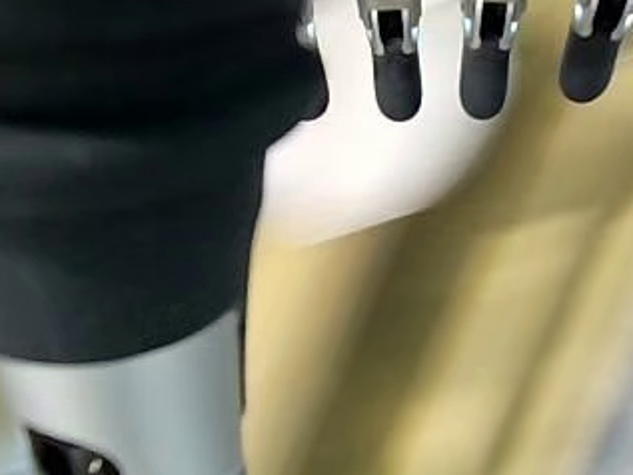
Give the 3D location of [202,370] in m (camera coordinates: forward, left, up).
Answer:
(0.066, 0.012, -0.014)

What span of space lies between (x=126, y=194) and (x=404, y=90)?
0.12 meters

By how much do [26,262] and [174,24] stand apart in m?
0.02

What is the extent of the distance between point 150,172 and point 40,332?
0.02 meters

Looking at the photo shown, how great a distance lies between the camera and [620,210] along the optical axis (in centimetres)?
55.4

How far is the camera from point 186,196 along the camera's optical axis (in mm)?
54

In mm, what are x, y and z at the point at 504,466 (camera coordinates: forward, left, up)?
(592, -179, -219)

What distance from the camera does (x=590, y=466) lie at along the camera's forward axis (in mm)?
640

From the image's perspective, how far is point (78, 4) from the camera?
0.04 m

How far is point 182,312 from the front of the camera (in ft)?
0.20

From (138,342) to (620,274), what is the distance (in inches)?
22.42

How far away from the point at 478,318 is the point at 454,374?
0.145 ft

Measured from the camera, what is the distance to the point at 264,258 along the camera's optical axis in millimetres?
378

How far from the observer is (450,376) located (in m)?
0.45

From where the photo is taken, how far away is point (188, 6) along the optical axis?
46 mm

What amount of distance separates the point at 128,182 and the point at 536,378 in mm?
593

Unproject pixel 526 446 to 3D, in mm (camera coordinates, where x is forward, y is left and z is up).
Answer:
(583, -198, -197)

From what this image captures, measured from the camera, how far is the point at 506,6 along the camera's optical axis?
13.1 centimetres
